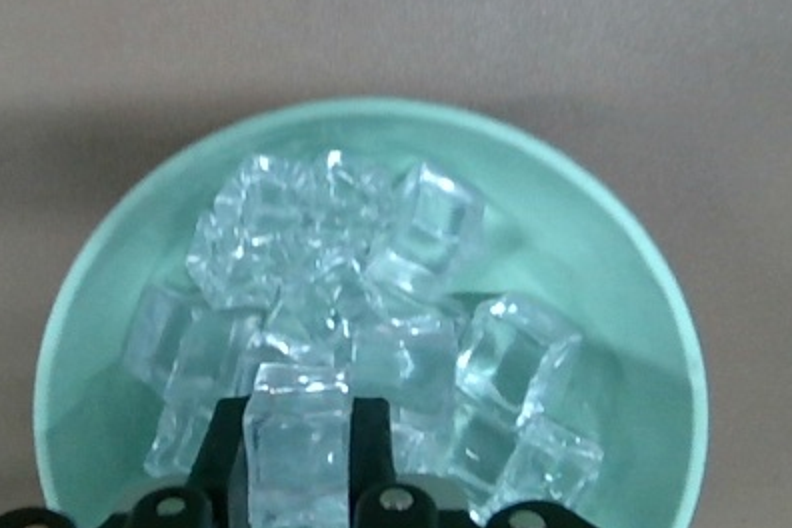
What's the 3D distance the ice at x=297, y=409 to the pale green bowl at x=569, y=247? 7.0 centimeters
